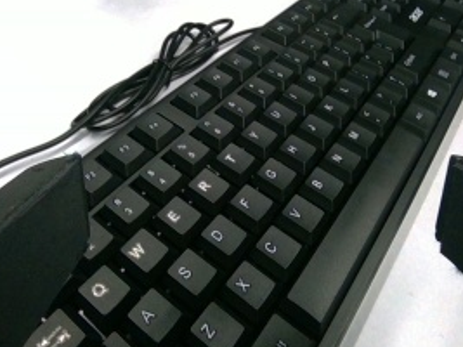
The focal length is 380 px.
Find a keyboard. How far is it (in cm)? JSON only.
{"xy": [252, 183], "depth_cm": 16.9}
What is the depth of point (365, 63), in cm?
22.9
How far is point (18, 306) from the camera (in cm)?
6.6
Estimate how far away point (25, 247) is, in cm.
6.8
